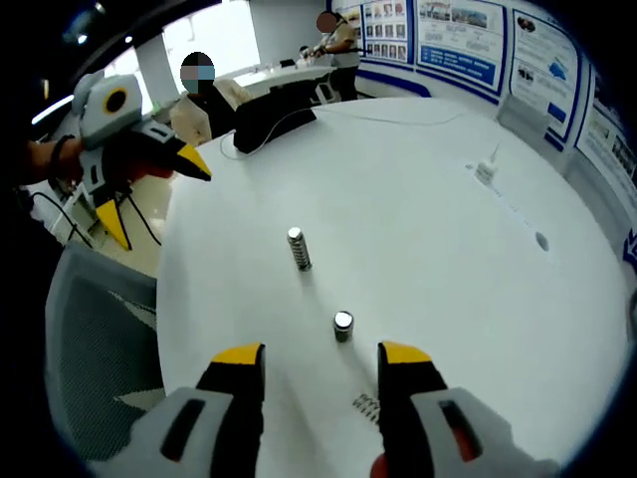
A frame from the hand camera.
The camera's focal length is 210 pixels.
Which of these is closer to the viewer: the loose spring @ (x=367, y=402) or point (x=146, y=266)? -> The closer one is the loose spring @ (x=367, y=402).
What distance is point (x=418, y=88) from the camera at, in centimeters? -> I'd estimate 185.4 cm.
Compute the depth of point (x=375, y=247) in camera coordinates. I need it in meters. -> I'd estimate 0.241 m.
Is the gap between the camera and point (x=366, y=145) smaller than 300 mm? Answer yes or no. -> No.
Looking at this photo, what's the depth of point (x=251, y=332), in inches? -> Close to 7.6 in.
